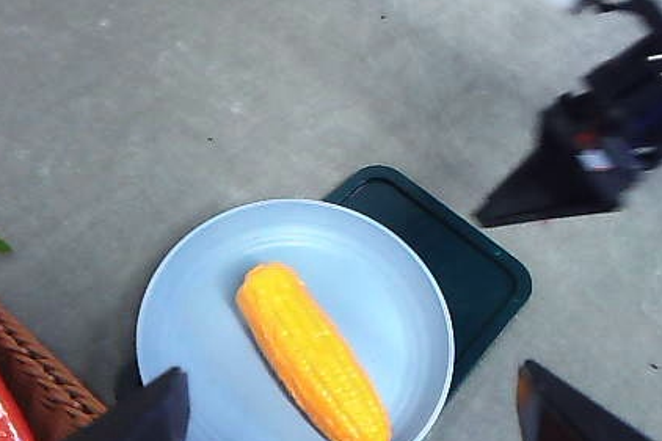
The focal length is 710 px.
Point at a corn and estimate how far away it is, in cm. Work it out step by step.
Location: (303, 346)
Edge pixels: (286, 386), (346, 344)
Size in pixels = √((346 − 286)² + (386 − 344)²) = 73 px
Physical size ≈ 4.5 cm
Distance = focal length × physical size / size in pixels = 710 × 4.5 / 73 = 43.8 cm
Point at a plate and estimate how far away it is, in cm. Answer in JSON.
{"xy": [247, 432], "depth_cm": 44.2}
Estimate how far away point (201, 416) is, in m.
0.442
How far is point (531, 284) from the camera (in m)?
0.532
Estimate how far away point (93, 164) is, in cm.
55.0
